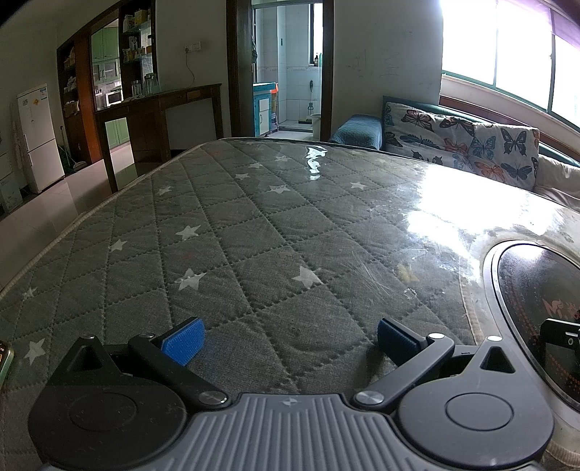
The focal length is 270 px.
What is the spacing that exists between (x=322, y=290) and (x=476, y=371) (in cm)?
13.0

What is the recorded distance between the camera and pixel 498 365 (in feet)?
0.217

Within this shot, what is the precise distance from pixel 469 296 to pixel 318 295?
12.2cm

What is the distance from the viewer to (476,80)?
5.333 ft

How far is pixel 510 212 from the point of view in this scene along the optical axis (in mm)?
304

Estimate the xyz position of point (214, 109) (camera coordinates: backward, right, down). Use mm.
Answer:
(-1974, -643, -1213)

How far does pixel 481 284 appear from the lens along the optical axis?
19.0cm

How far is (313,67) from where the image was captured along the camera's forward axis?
3303 millimetres

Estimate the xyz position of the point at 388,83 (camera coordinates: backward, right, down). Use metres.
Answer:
(-1.513, 0.672, -1.182)

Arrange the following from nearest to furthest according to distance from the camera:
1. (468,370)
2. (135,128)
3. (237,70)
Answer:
(468,370)
(237,70)
(135,128)

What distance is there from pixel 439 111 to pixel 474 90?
0.815m

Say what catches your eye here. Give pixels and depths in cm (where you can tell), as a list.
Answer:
- butterfly-print sofa (460,141): 132.3 cm
- dark wooden counter (160,108): 138.4 cm
- hob (540,290)
- open doorway (290,72): 343.3 cm
- white fridge (38,137)

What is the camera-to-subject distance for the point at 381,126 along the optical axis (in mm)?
1445

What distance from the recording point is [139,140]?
2.377 meters

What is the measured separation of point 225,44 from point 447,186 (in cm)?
221.2

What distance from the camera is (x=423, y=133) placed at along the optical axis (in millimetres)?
1384

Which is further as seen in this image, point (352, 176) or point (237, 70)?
point (237, 70)

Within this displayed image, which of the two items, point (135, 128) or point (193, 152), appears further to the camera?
point (135, 128)
